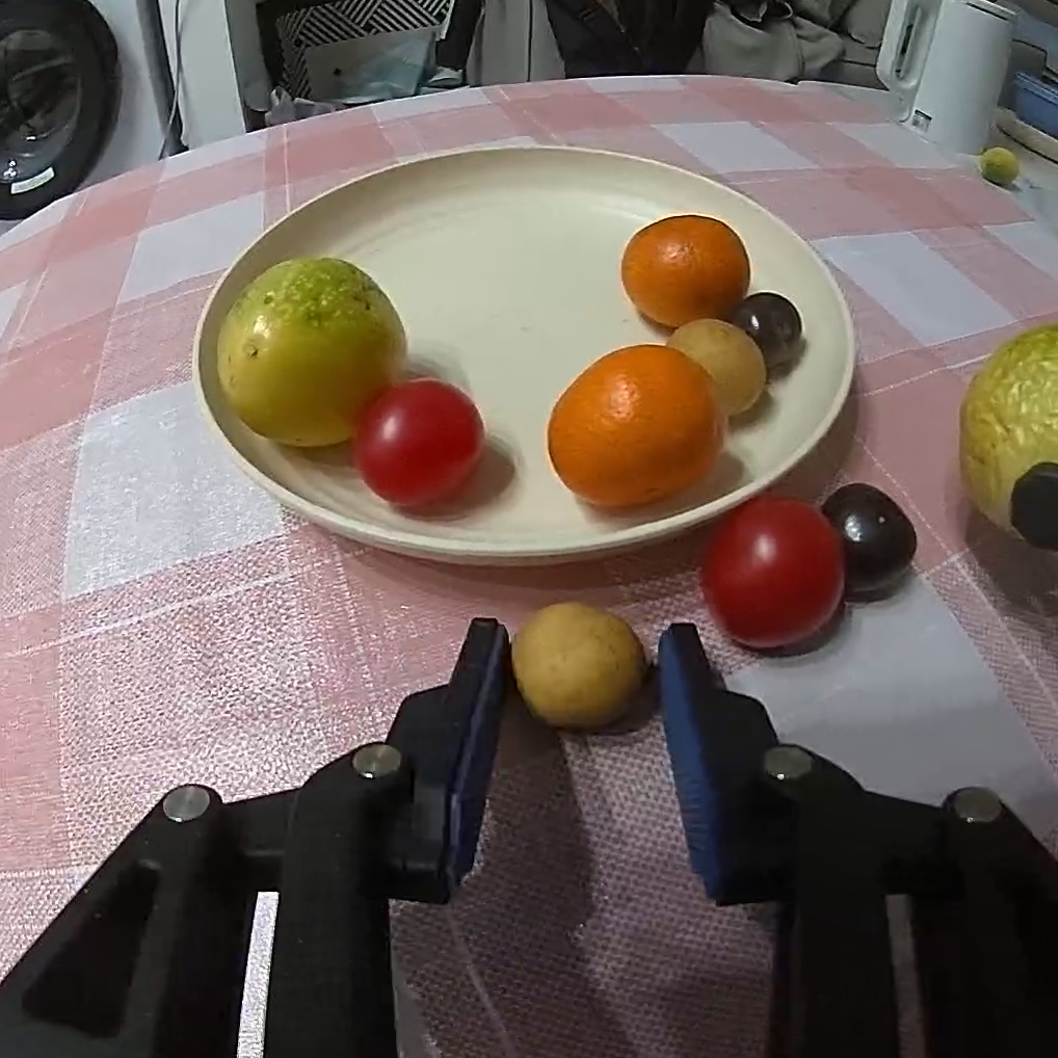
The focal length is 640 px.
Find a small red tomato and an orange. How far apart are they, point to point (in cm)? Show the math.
Small red tomato: pixel (769, 575), depth ≈ 14.4 cm
Orange: pixel (637, 429), depth ≈ 15.9 cm
Difference across the image ≈ 4.6 cm
Depth difference = 15.9 - 14.4 = 1.5 cm
Total distance = sqrt(difference across the image^2 + depth difference^2) = sqrt(4.6^2 + 1.5^2) = 4.8 cm
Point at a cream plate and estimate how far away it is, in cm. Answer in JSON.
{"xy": [493, 252], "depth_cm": 27.2}
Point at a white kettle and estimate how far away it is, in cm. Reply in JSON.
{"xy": [943, 58], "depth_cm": 71.3}
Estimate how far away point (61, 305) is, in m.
0.26
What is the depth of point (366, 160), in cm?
35.9
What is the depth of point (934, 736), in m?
0.15
